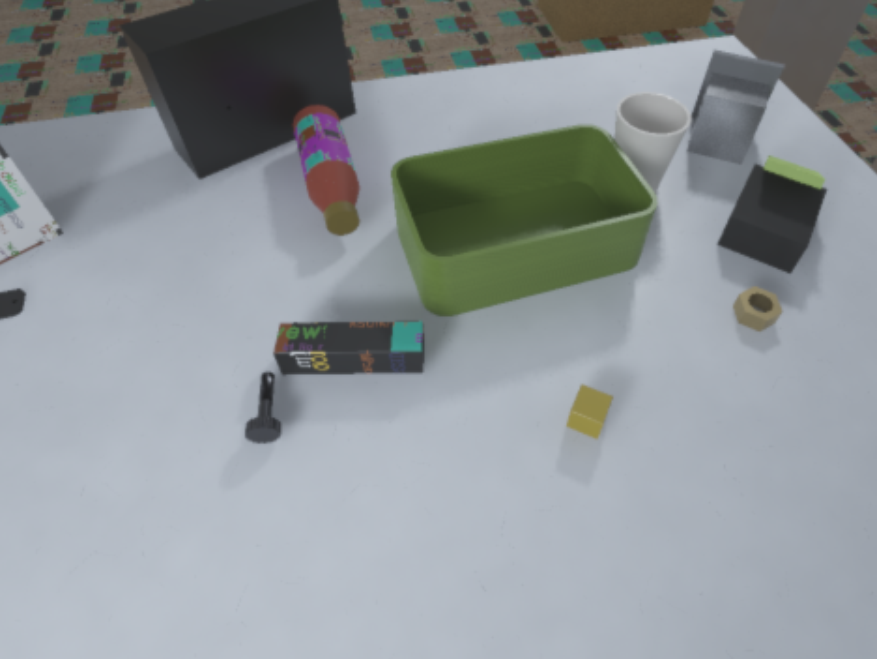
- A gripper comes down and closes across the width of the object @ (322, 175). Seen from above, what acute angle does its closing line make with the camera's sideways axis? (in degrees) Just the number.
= 13
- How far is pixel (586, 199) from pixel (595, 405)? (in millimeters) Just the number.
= 244
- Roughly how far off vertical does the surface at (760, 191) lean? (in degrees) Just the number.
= 90
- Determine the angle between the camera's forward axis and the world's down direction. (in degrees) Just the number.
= 36
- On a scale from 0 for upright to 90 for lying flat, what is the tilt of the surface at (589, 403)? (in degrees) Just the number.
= 90
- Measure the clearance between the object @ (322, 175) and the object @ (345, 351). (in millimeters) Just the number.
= 110
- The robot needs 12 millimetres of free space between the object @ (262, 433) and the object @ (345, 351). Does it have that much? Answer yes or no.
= no
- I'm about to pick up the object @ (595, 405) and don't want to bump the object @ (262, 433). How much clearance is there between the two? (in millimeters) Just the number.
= 205
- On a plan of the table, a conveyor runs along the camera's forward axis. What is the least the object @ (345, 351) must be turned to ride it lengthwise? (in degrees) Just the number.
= 86
